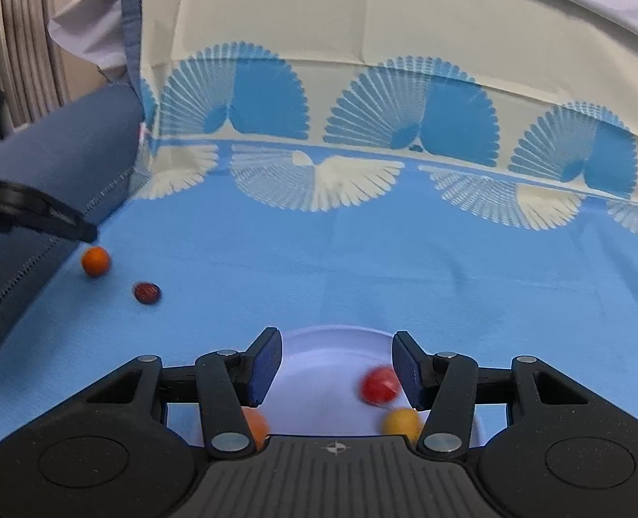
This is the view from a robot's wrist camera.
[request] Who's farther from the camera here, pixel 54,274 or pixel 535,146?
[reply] Pixel 535,146.
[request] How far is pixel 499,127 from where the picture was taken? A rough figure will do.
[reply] 494 mm.
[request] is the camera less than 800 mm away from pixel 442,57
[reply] Yes.
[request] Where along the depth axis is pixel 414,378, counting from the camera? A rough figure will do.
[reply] 96 mm.
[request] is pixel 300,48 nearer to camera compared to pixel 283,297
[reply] No.
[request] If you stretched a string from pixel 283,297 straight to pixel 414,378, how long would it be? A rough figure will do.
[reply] 274 mm.
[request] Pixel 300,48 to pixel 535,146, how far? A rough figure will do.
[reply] 410 mm.
